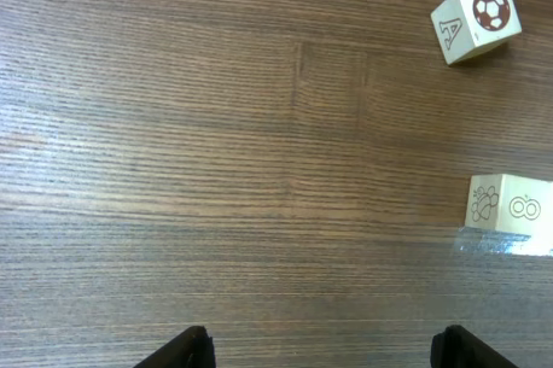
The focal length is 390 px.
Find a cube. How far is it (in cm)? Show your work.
Position in the image: (528, 206)
Edges: (526, 234), (534, 180)
Size in pixels = √((534 - 526)² + (234 - 180)²) = 55 px
True size ≈ 2.9 cm
Distance = focal length × true size / size in pixels = 390 × 2.9 / 55 = 20.6 cm
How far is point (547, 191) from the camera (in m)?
0.21
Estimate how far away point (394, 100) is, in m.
0.22
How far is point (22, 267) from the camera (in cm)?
18.1
